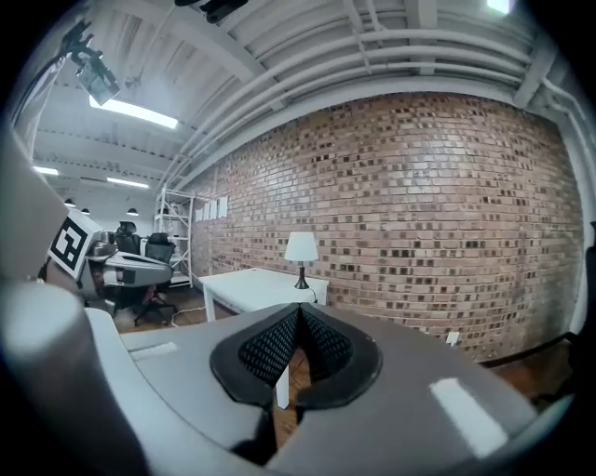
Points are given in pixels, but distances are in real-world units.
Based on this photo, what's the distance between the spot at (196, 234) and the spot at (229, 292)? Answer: 7.4 feet.
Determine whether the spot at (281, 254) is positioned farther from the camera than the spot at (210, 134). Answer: No.
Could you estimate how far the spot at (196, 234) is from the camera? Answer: 7.7 feet.
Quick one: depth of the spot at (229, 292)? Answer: 2.5 feet.
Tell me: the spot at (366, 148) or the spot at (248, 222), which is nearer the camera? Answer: The spot at (366, 148).
